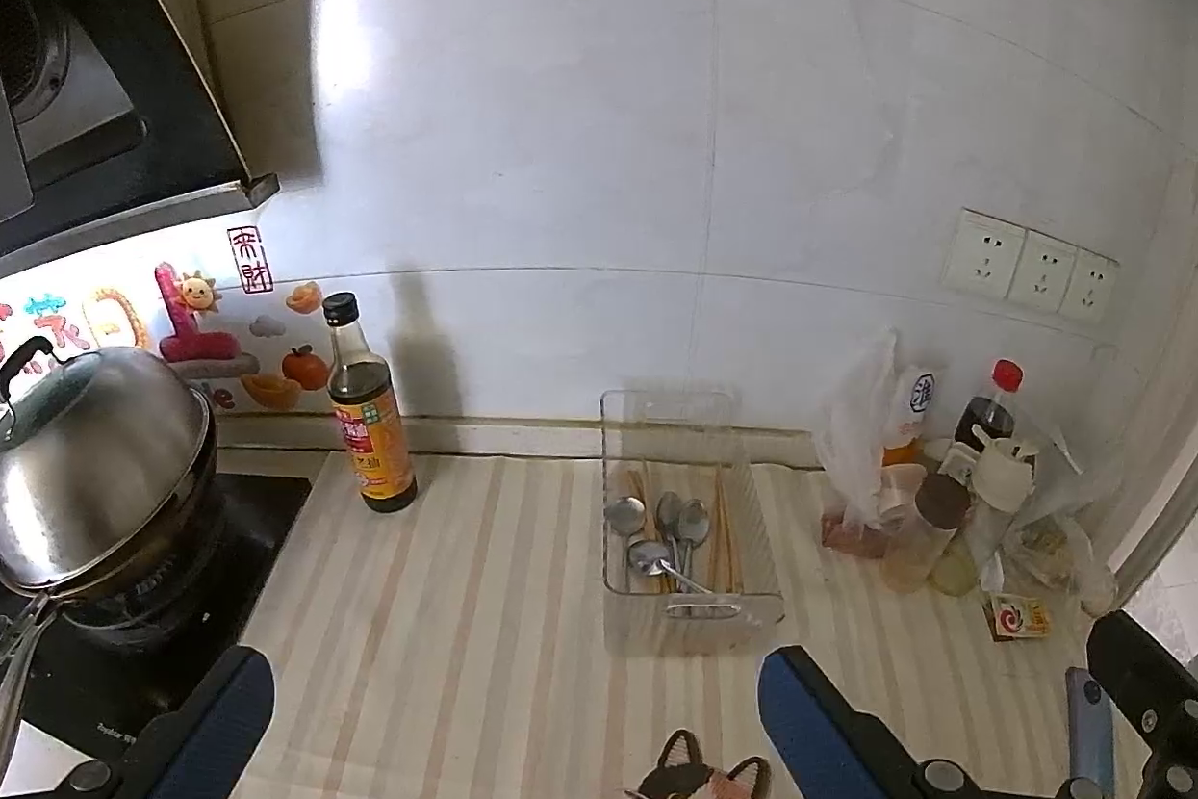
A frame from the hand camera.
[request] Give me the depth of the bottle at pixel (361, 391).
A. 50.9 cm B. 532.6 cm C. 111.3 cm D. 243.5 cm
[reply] A. 50.9 cm
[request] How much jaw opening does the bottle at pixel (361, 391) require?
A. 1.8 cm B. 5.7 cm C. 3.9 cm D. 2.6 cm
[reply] B. 5.7 cm
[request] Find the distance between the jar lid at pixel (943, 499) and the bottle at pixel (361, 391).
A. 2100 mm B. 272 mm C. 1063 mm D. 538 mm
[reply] D. 538 mm
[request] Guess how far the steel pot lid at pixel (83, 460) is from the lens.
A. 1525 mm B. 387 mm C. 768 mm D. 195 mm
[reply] B. 387 mm
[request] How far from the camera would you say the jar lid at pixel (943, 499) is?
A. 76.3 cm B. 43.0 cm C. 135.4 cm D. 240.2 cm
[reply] B. 43.0 cm
